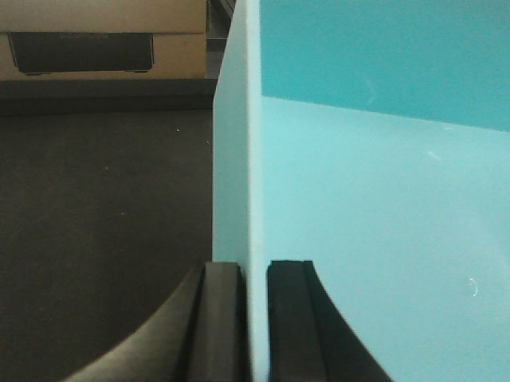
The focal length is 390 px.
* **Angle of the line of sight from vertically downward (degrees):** 49
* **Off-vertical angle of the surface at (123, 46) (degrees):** 17
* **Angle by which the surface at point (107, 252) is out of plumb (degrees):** 90
